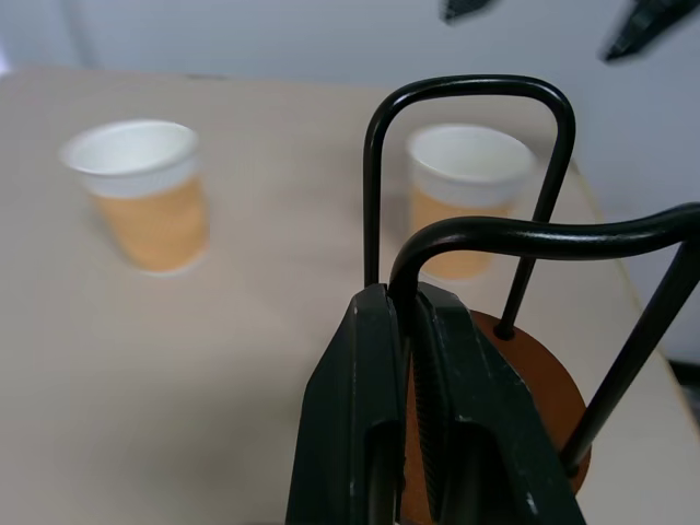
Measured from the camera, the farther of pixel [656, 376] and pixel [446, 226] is pixel [656, 376].
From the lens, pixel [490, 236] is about 68 millimetres away.
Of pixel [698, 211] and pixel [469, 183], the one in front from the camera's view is pixel [698, 211].
